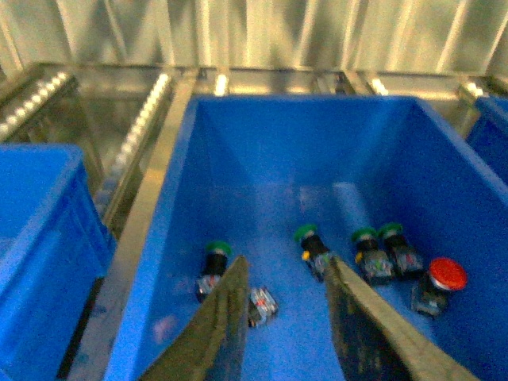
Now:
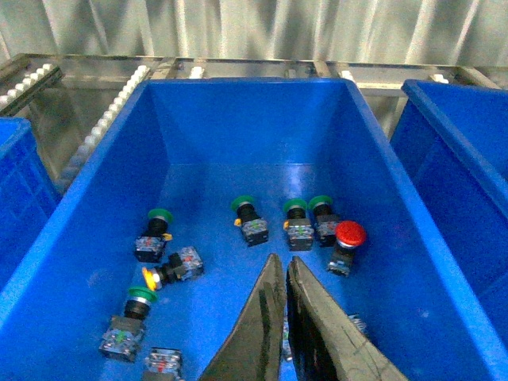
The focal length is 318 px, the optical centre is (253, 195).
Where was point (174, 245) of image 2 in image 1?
hidden
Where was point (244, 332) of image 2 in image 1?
on the gripper
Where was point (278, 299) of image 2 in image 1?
on the gripper
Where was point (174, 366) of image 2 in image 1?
out of view
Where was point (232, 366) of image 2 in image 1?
on the gripper
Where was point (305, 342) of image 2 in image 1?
on the gripper
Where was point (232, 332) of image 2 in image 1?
on the gripper
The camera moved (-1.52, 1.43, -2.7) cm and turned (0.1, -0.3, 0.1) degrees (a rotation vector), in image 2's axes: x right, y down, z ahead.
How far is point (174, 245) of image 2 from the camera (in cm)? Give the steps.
In image 1: hidden, so can't triangulate
Estimated depth ≈ 47.7 cm
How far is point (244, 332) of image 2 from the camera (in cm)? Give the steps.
In image 1: it moves with the camera, so can't triangulate
Estimated depth ≈ 6.7 cm
